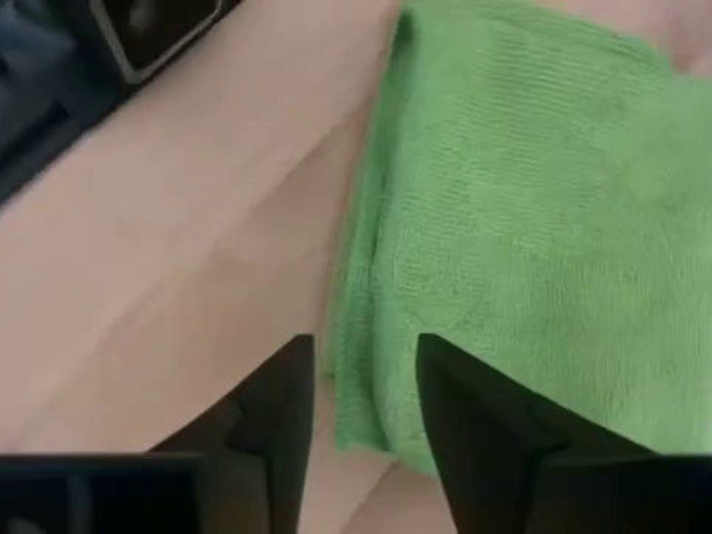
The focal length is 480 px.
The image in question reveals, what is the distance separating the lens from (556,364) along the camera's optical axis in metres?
0.159

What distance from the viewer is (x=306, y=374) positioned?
86 millimetres

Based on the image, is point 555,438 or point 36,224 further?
point 36,224

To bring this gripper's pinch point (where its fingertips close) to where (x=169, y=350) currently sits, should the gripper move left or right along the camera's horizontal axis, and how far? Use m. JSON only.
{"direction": "left", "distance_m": 0.063}

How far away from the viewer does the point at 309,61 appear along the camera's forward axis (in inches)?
6.89

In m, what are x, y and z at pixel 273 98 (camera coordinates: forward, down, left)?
(0.170, -0.060, 0.029)

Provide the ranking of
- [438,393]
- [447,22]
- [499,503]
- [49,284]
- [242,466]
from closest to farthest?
[242,466] < [499,503] < [438,393] < [49,284] < [447,22]

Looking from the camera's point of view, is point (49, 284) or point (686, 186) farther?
point (686, 186)

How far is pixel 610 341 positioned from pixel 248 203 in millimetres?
129

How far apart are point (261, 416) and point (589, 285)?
0.449 ft

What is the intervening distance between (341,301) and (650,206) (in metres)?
0.116

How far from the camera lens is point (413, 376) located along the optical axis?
14.4cm

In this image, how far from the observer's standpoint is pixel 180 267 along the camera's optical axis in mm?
153

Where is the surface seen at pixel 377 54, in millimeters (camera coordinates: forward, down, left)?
(182, -80, -8)

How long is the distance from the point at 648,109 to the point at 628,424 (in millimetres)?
114

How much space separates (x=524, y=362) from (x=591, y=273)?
0.040 metres

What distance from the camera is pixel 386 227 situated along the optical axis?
0.153 metres

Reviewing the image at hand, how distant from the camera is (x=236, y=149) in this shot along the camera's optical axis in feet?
0.537

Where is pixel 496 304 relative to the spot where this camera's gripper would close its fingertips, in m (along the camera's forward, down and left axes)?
(0.049, -0.007, -0.041)

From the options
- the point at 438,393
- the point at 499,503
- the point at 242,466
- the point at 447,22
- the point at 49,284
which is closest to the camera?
the point at 242,466

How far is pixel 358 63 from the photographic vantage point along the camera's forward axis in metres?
0.180

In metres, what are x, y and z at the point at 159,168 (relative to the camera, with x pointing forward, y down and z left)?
(0.156, -0.033, 0.065)

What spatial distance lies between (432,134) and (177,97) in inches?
3.45

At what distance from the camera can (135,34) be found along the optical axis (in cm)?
13.6

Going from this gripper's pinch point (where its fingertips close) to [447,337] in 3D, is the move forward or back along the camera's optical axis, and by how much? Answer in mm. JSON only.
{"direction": "forward", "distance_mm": 40}

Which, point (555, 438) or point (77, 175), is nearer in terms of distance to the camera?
point (555, 438)

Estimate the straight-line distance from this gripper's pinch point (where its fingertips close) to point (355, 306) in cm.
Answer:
4.0
